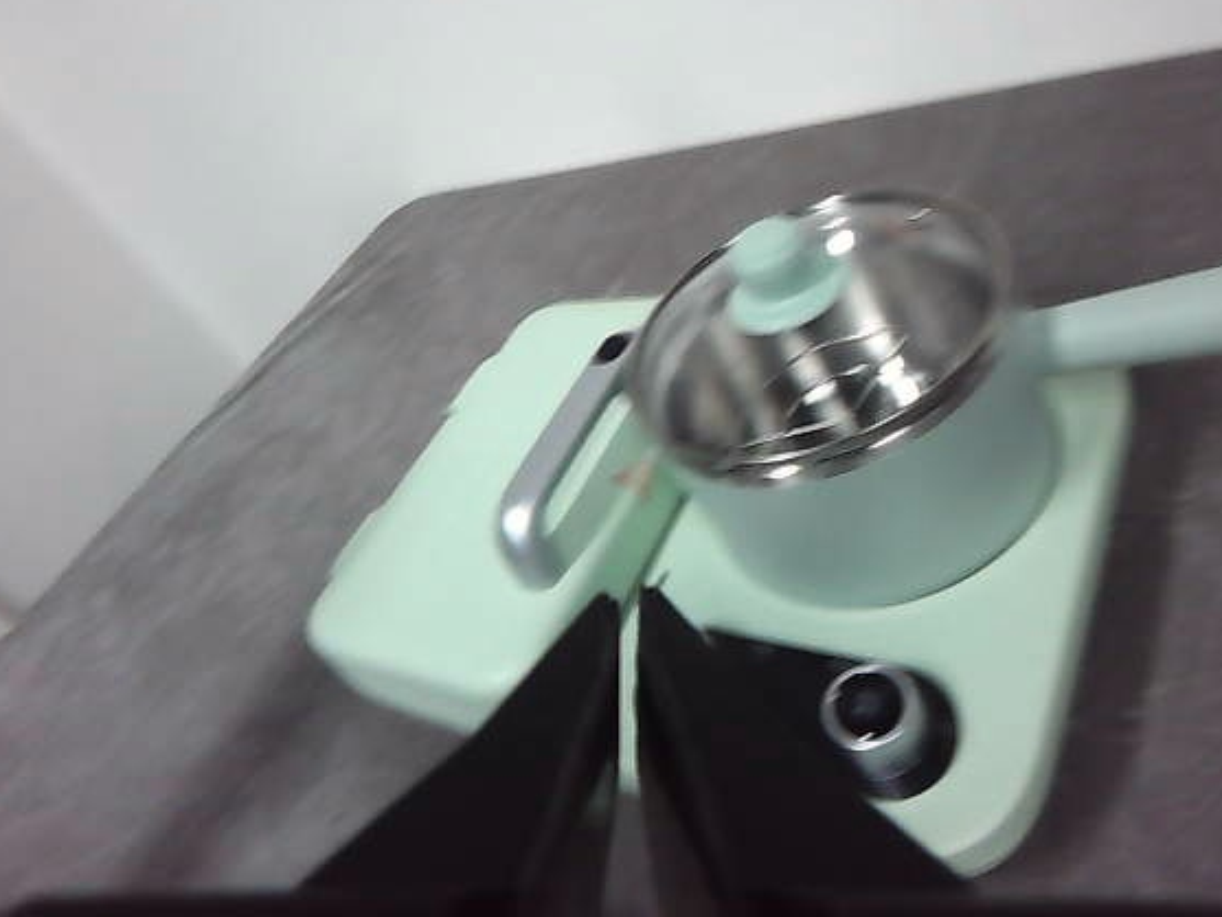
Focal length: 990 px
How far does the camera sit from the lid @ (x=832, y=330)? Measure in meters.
Its depth is about 0.388 meters.
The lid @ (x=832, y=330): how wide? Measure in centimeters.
The lid @ (x=832, y=330): about 9.7 centimeters.
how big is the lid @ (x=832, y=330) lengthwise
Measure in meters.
0.152 meters, roughly.
